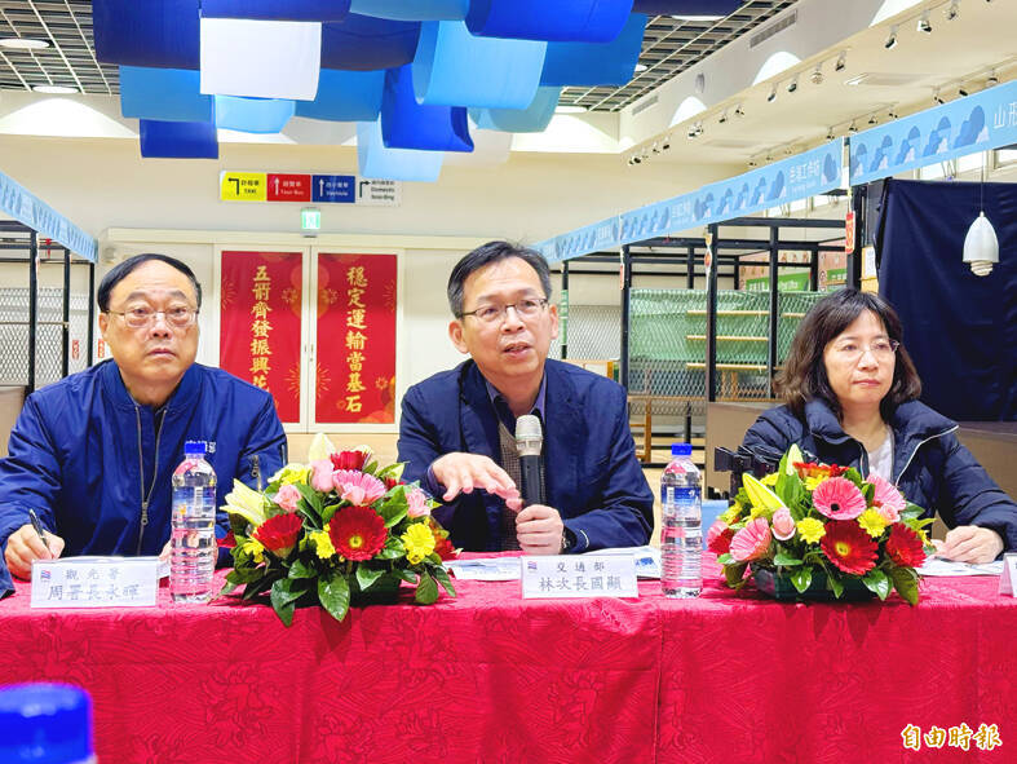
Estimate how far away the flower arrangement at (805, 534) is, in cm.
181.4
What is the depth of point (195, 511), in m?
1.83
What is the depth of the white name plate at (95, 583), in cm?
170.4
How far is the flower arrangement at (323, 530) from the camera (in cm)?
173.1
